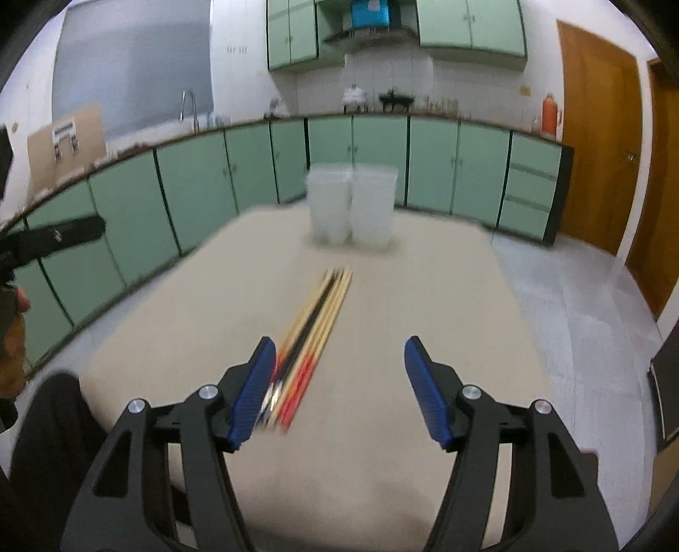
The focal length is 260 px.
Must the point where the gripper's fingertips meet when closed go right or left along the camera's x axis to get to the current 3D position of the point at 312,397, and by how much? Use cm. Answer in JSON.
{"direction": "left", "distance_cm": 2.7}

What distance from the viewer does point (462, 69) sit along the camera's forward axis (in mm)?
1478

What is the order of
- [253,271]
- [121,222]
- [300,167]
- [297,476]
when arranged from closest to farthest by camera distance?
1. [297,476]
2. [253,271]
3. [121,222]
4. [300,167]

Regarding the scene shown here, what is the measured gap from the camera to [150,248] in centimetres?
124.7

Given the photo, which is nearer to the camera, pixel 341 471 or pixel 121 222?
pixel 341 471

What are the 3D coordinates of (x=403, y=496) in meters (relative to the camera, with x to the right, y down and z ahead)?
(0.047, 0.163, 0.140)

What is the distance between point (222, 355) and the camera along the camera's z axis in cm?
25.9

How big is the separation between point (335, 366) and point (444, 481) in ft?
0.50

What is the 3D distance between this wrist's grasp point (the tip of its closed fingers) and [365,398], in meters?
0.12

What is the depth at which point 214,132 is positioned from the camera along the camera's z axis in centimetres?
132.5

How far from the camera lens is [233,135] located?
145.6 cm

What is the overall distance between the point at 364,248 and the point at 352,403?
0.930 ft

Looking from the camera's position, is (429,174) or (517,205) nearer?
(517,205)

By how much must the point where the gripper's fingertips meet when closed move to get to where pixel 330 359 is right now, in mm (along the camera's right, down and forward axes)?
(-11, 46, 127)

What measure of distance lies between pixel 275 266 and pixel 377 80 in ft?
7.95

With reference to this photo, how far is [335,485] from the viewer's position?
15.1 cm

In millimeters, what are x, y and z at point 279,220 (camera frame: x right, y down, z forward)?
(-136, -130, 564)

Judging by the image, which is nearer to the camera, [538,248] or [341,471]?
[341,471]

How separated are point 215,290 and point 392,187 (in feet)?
1.03

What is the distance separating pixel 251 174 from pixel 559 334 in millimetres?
2095

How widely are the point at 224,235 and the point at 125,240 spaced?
3.677 ft

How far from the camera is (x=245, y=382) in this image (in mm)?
82

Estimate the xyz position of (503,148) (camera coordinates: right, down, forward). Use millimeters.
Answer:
(1063, -845, 1306)

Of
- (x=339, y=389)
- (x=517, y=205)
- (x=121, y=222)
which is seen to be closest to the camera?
(x=339, y=389)

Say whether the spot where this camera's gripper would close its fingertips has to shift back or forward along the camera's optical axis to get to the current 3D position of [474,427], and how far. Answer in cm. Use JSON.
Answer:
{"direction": "back", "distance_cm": 7.2}

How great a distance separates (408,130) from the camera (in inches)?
63.51

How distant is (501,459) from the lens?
0.15 meters
